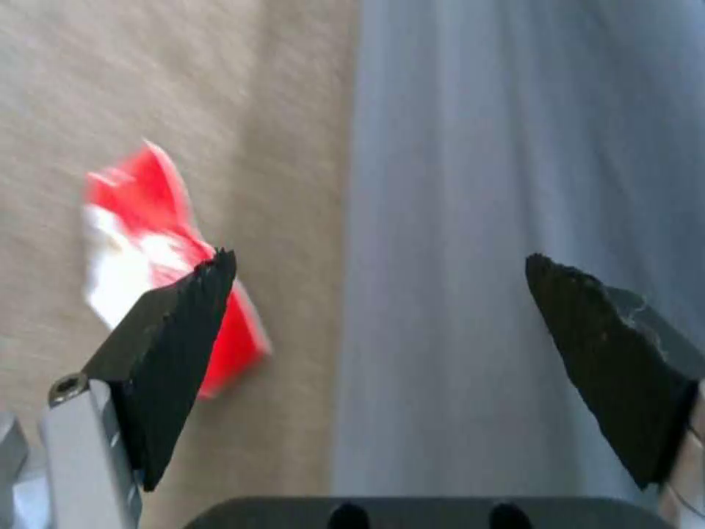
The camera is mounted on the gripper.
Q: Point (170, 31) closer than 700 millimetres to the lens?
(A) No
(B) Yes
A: (B)
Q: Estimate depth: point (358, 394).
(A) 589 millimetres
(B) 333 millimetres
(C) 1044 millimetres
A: (B)
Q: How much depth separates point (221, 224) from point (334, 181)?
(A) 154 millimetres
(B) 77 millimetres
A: (B)
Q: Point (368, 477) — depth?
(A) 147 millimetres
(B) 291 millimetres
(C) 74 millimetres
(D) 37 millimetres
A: (B)
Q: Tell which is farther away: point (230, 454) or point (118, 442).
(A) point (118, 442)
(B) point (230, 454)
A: (B)
